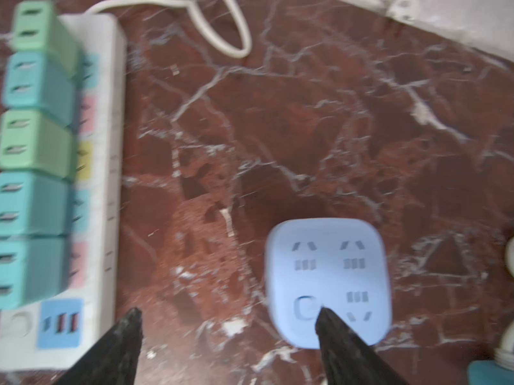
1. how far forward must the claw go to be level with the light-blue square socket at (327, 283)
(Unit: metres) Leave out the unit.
0.070
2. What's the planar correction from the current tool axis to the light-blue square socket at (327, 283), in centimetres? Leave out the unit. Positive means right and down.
(+8.7, +5.9)
